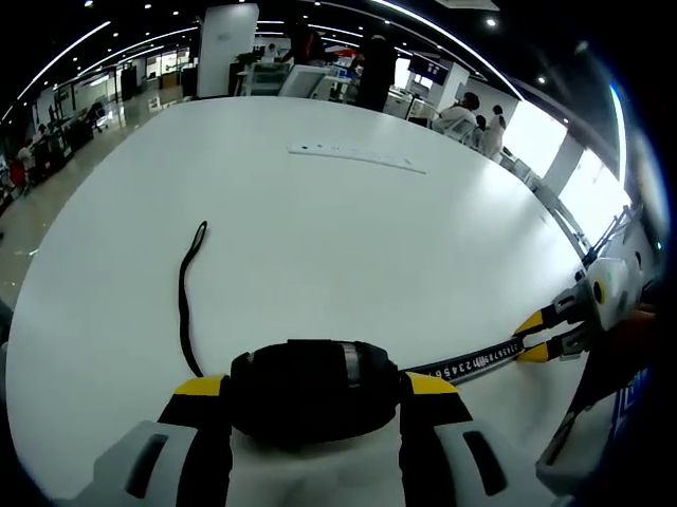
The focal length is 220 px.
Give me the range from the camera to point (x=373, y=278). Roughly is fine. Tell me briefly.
Close to 22 centimeters.

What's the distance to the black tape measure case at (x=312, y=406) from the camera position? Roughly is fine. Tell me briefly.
Roughly 7 centimeters from the viewpoint.

